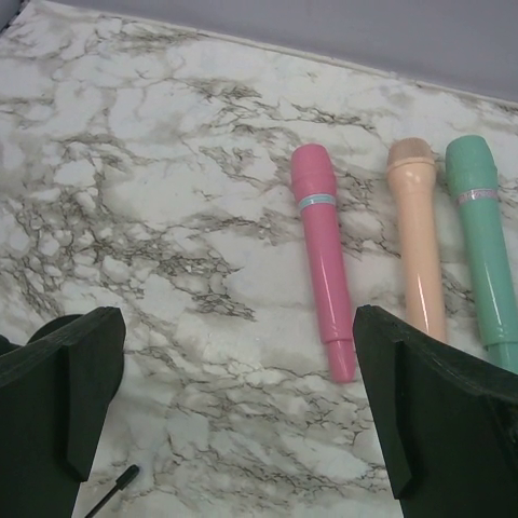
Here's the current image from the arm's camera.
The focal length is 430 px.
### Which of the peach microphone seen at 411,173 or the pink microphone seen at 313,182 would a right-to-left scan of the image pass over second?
The pink microphone

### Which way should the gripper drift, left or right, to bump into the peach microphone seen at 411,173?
Right

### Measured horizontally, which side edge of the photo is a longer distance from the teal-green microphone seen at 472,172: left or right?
Left

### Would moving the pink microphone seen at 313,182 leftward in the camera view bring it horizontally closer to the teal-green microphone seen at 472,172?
No

